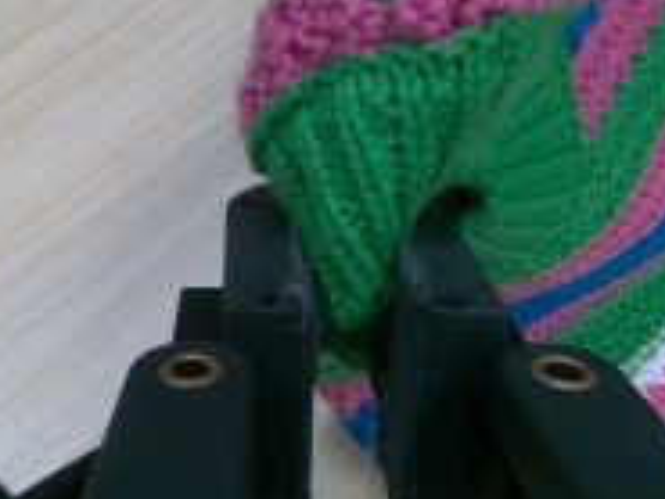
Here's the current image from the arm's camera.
<question>From the camera, how far is the spot at (131, 432)?</question>
<answer>6.4 centimetres</answer>
<question>Could you estimate how far the spot at (224, 493) is from the camera?</question>
<answer>5.7 centimetres</answer>
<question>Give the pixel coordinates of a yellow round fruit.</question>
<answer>I can't spot any yellow round fruit.</answer>
